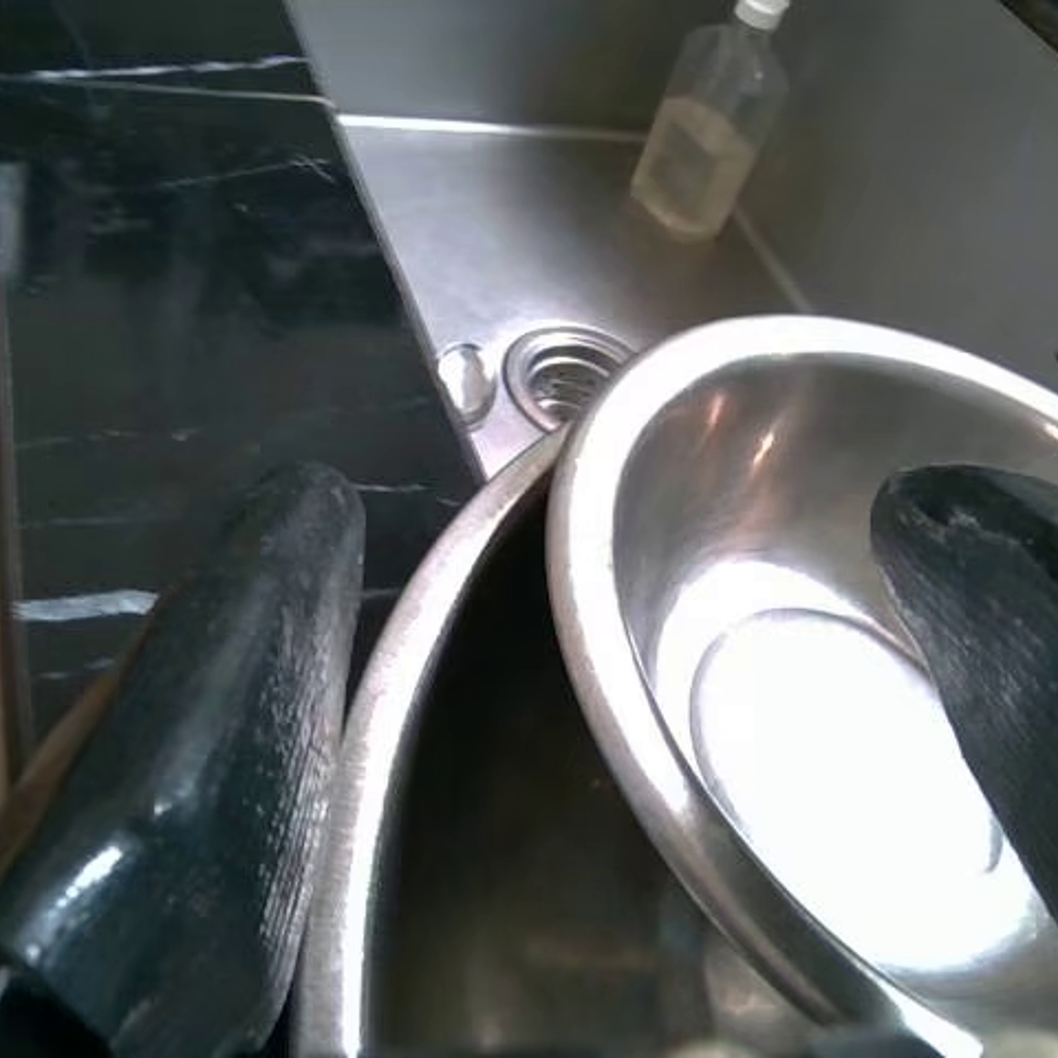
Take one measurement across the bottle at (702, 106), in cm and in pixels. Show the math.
Actual size ~ 8.0 cm
Opposite edges: (666, 91), (766, 133)
Apparent size = sqrt((766 - 666)**2 + (133 - 91)**2) = 108 px
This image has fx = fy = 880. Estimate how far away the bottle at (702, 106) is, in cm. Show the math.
Depth = focal length * actual size / apparent size = 880 * 8.0 / 108 = 65.2 cm
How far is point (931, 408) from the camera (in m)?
0.153
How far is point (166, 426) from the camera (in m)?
0.157
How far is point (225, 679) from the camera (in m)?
0.062
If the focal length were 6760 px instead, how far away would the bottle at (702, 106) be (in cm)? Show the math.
Depth = focal length * actual size / apparent size = 6760 * 8.0 / 108 = 500.7 cm
